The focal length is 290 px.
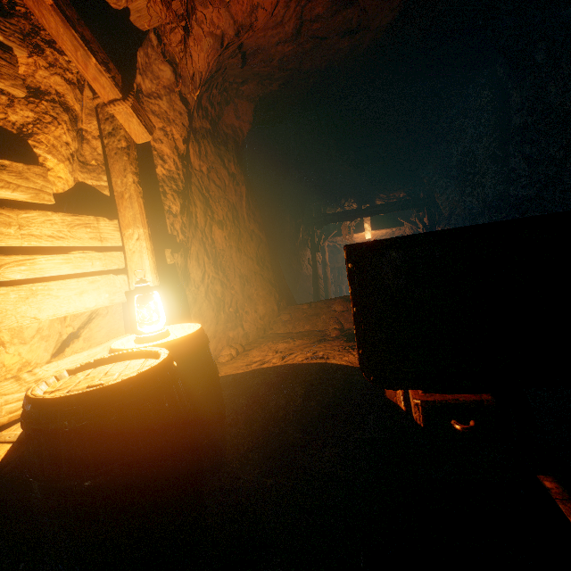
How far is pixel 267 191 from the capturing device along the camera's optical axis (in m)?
7.77

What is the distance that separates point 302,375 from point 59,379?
2378 mm

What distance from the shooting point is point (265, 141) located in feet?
25.2

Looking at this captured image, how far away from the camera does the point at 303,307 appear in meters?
5.89

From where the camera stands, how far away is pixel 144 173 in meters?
3.11

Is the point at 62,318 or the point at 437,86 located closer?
the point at 62,318

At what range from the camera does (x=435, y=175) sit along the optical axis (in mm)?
8914

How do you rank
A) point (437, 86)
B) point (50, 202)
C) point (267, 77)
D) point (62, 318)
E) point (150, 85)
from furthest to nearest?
point (437, 86)
point (267, 77)
point (150, 85)
point (62, 318)
point (50, 202)

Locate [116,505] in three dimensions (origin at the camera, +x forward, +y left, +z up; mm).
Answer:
(1145, 678, -882)

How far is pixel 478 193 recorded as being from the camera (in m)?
6.74

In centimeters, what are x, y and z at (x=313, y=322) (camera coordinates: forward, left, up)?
(561, -55, -73)

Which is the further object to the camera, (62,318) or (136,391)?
(62,318)

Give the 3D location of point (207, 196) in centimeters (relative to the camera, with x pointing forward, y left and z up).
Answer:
(468, 128, 146)

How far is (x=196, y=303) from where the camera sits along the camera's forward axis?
4.52m

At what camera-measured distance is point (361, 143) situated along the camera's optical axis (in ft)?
25.9

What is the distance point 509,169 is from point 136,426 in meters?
6.83

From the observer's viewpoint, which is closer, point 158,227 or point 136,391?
point 136,391

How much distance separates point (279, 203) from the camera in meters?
8.38

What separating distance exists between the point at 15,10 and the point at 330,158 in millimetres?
7336

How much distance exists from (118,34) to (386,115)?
6.19 m

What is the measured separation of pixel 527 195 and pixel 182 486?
6.23 m

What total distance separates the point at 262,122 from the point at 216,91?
1.73 meters

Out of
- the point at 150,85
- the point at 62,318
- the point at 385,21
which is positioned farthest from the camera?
the point at 385,21
